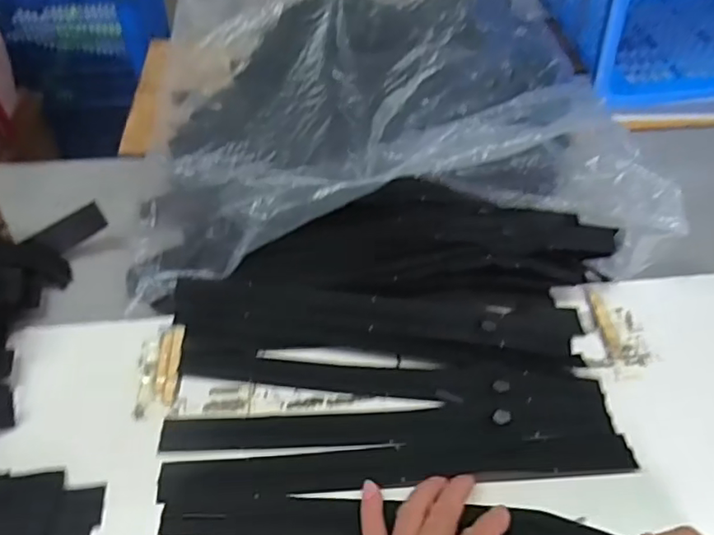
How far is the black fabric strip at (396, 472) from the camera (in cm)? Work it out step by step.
Endpoints: (157, 481), (632, 452)
Real size ≈ 35.4 cm
Apparent size = √((632 − 157)² + (481 − 452)²) = 476 px
Focal length ≈ 580 px
Distance from the camera = focal length × real size / apparent size = 580 × 35.4 / 476 = 43.1 cm
